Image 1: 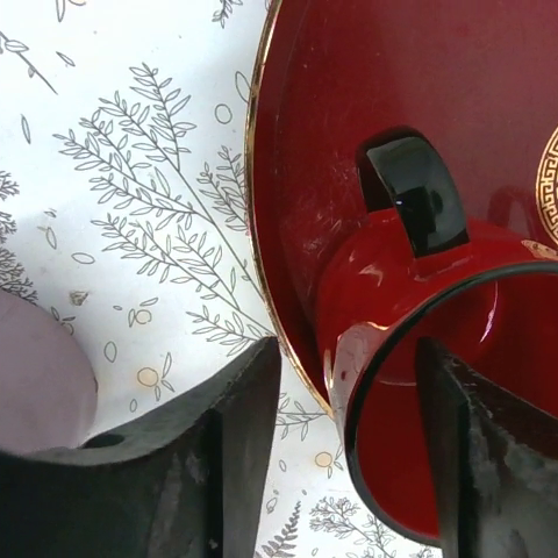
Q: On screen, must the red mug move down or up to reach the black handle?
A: Up.
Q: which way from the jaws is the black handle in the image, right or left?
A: Right.
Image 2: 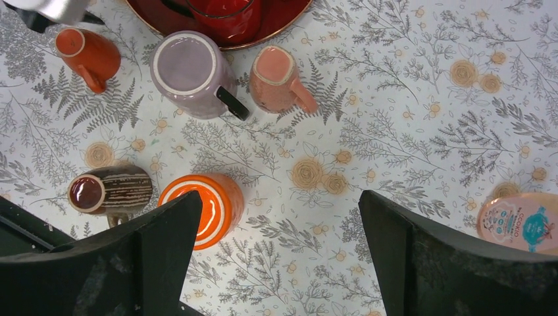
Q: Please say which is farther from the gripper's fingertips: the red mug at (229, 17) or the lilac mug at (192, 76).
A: The red mug.
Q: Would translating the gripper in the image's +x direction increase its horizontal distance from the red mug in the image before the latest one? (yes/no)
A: No.
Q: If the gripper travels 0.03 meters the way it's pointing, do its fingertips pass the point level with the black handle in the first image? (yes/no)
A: Yes.
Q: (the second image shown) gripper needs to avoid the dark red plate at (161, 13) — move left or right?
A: Right.
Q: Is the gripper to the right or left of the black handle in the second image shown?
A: Right.
